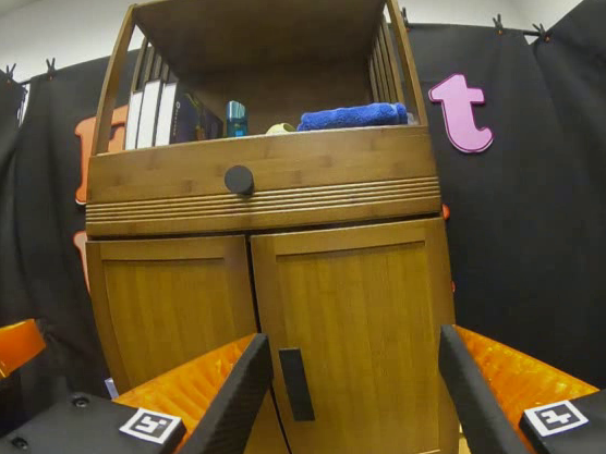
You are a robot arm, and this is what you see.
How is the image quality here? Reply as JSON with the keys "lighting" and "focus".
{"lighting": "bright enough to see clearly", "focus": "slightly soft"}
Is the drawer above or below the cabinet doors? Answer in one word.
Above
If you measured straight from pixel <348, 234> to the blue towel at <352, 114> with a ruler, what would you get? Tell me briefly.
The direct distance between pixel <348, 234> and the blue towel at <352, 114> works out to 24.3 centimetres.
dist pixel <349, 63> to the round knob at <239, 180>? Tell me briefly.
Measured point to point, pixel <349, 63> and the round knob at <239, 180> are 69.0 centimetres apart.
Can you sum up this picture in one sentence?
A wooden cabinet with a drawer, two doors and a few items on its open top shelf stands in front of black curtains, seen between a gripper's orange and black fingers.
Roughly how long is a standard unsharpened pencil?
A standard unsharpened pencil is about 19 cm long.
